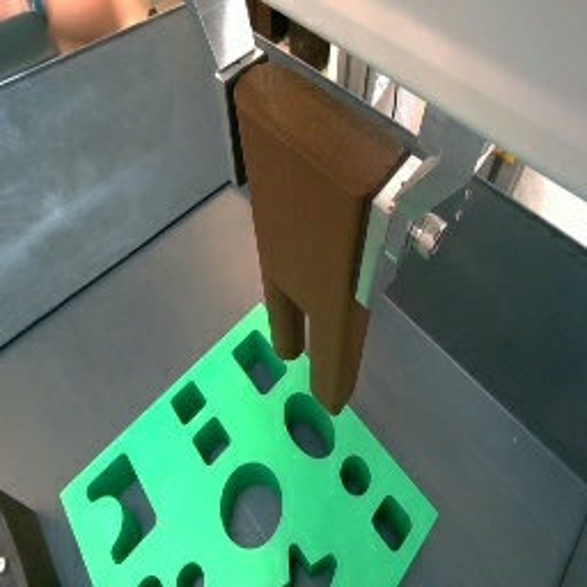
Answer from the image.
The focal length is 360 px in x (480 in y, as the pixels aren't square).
The estimated depth of the spot at pixel (152, 480) from the camera is 0.312 m.
Comparing the spot at pixel (335, 377) with the spot at pixel (395, 198), the object at greater depth is the spot at pixel (335, 377).
Between the spot at pixel (79, 67) and the spot at pixel (578, 402), the lens is nearest to the spot at pixel (578, 402).
The spot at pixel (578, 402) lies at a distance from the spot at pixel (335, 377) of about 0.291 m.
The distance from the camera to the spot at pixel (58, 565) is 0.324 m.
The spot at pixel (544, 425) has a depth from the camera of 0.365 m.
